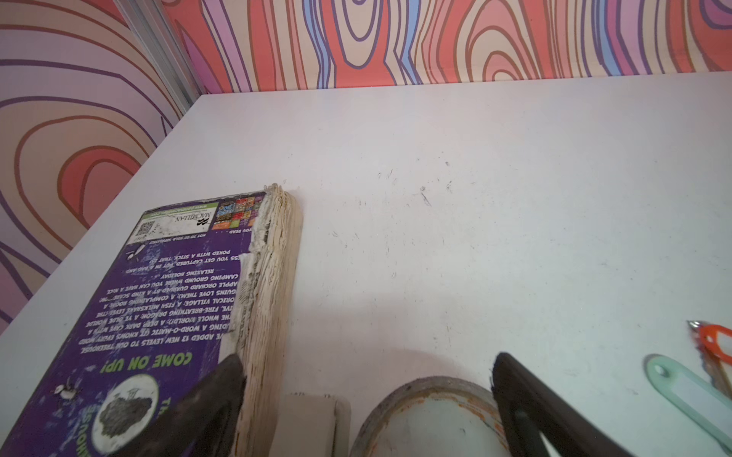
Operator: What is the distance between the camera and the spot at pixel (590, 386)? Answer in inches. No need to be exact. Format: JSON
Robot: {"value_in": 6}
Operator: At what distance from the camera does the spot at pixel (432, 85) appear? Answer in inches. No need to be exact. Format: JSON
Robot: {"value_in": 14}
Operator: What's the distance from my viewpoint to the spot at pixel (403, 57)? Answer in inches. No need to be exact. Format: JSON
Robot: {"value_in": 15}
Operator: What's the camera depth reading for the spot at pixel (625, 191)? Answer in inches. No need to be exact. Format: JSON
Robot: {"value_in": 9}
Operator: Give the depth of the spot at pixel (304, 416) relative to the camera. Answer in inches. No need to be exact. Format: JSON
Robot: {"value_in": 4}
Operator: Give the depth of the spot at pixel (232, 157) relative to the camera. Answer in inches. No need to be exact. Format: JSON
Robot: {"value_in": 11}
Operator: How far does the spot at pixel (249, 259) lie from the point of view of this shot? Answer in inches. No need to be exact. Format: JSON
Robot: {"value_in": 7}
